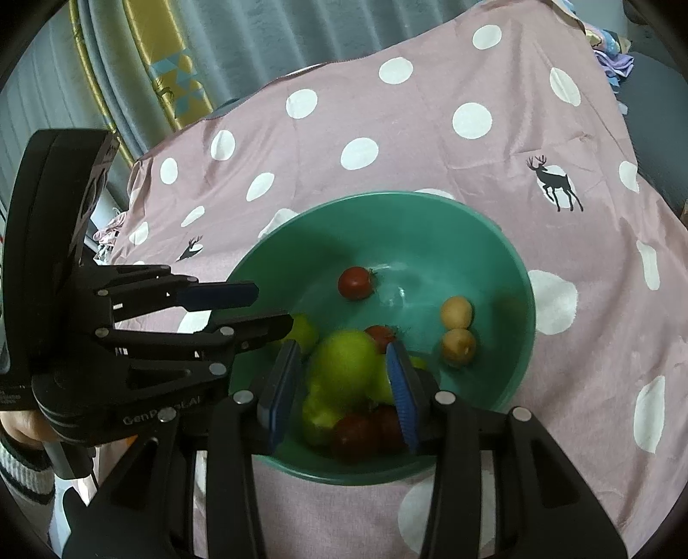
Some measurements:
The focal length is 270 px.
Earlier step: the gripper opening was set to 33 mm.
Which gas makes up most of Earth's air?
nitrogen
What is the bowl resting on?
a pink cloth with white spots
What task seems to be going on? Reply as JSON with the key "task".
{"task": "using a gripper to handle the items in the bowl"}
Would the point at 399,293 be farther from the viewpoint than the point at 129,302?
yes
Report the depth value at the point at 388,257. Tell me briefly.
Roughly 24.1 cm.
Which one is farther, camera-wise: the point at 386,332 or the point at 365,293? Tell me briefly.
Farther: the point at 365,293
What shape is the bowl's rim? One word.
round
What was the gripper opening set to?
The gripper opening was set to 33 mm.
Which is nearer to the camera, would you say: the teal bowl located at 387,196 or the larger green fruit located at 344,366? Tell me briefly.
Should be the larger green fruit.
